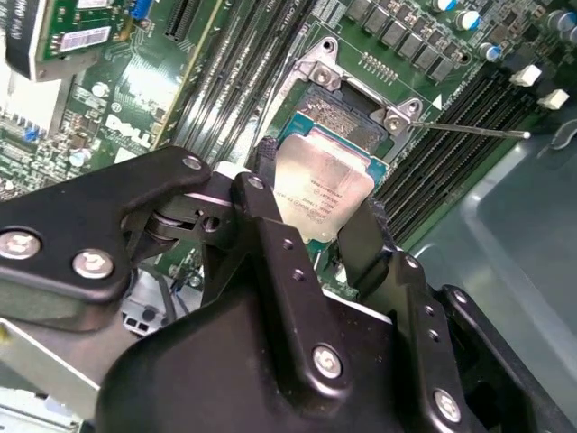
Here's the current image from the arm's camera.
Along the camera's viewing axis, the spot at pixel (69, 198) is 0.071 m out.
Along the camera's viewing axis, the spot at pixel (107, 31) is 0.151 m out.
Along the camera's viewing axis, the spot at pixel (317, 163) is 0.141 m out.
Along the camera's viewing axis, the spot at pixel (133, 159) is 0.093 m out.
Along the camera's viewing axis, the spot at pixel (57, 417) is 0.222 m out.
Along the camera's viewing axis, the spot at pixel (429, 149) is 0.201 m out.
